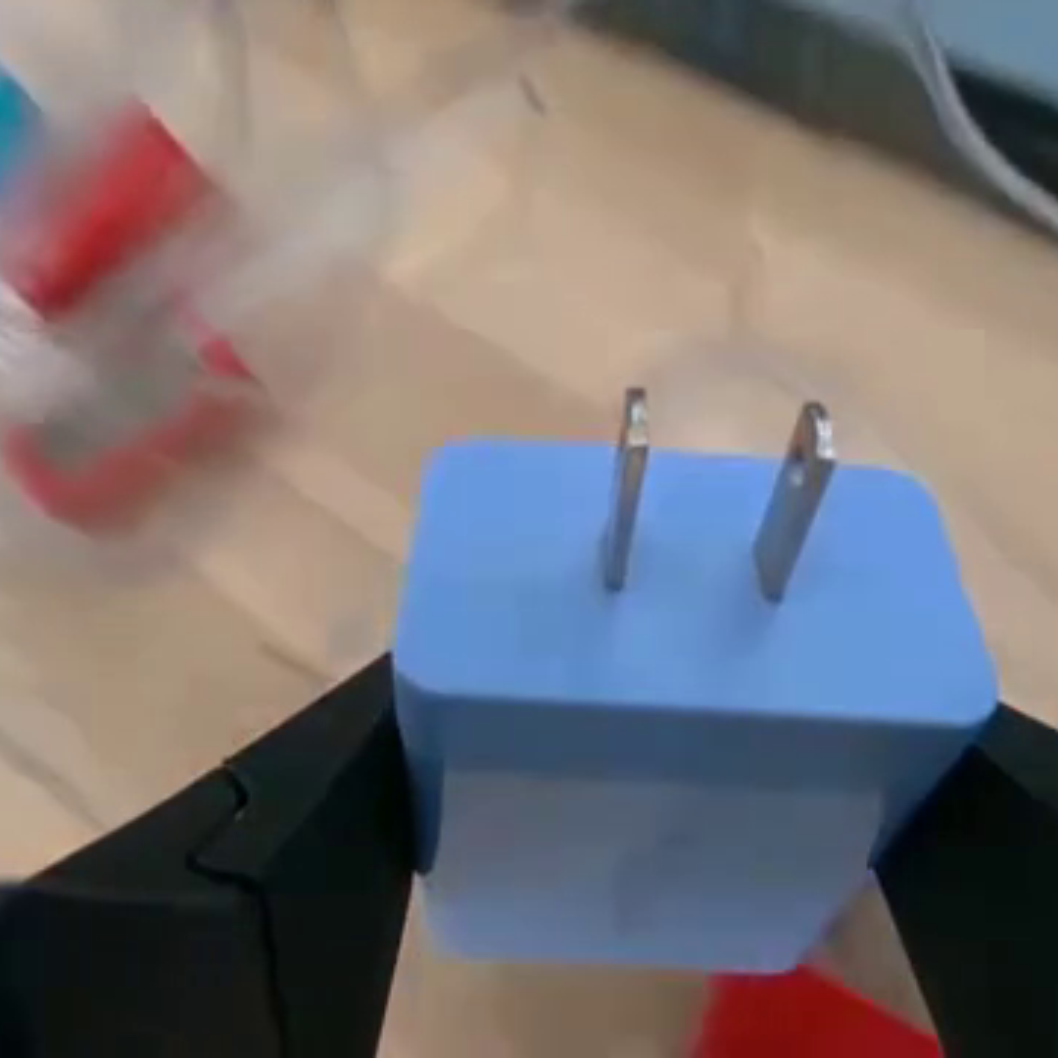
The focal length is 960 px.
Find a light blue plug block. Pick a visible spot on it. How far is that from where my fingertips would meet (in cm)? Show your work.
Where the fingertips would meet: pixel (650, 685), depth ≈ 10.9 cm
Light blue plug block: pixel (695, 706), depth ≈ 7.6 cm
Ahead = object depth - fingertip depth = 7.6 - 10.9 = -3.3 cm
Right of the fingertips ≈ 0.0 cm
Down from the fingertips ≈ -0.4 cm
Straight-line distance = √(ahead² + right² + down²) = √((-3.3)² + 0.0² + (-0.4)²) = 3.3 cm
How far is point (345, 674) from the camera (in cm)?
23.0
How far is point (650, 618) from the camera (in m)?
0.080
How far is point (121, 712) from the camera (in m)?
0.237
